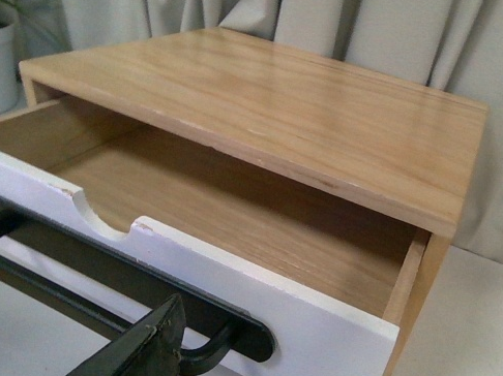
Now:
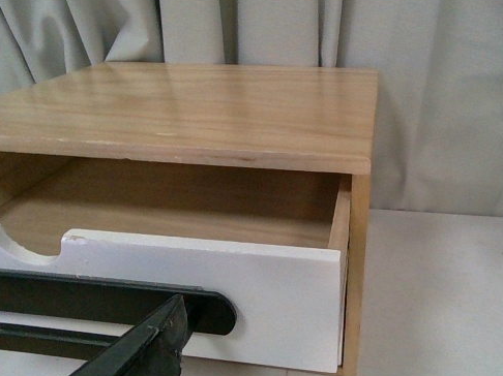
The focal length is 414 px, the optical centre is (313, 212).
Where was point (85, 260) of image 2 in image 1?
[148, 250]
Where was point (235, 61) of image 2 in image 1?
[342, 57]
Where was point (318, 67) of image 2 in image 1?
[425, 87]
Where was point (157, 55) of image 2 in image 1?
[269, 32]
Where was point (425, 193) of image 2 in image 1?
[497, 242]
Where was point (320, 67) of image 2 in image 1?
[427, 87]
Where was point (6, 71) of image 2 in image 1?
[129, 15]
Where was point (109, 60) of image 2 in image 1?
[222, 26]
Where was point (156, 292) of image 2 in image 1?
[204, 303]
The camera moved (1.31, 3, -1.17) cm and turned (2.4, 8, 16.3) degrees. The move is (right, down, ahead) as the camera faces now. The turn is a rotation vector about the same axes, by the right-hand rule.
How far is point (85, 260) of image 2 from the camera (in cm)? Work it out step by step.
In image 1: (148, 250)
Lens distortion: small
Without the rotation = (148, 250) rotated by (-2.4, -8, -16.3) degrees = (98, 327)
Disparity in y = 327 - 260 = 67 px
Pixels from centre = 327 - 212 = 115 px
Depth = (focal length × move down - pixels from centre × move ahead) / disparity = (414 × 3 - 115 × (-1.17)) / 67 = (1242 - (-134.55)) / 67 = 1376.55 / 67 = 20.5 cm
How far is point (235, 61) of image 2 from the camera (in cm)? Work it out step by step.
In image 1: (342, 57)
Lens distortion: small
Without the rotation = (342, 57) rotated by (-2.4, -8, -16.3) degrees = (243, 82)
Disparity in y = 82 - 61 = 21 px
Pixels from centre = 82 - 212 = -130 px
Depth = (focal length × move down - pixels from centre × move ahead) / disparity = (414 × 3 - (-130) × (-1.17)) / 21 = (1242 - 152.1) / 21 = 1089.9 / 21 = 51.9 cm
